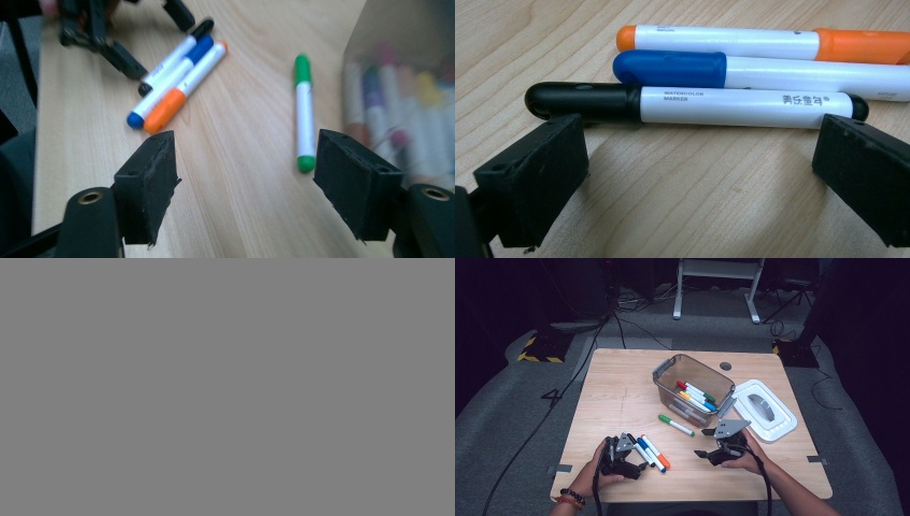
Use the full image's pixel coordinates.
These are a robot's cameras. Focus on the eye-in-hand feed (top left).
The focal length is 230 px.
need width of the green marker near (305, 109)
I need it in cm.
1.5
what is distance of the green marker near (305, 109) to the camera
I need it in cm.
20.8
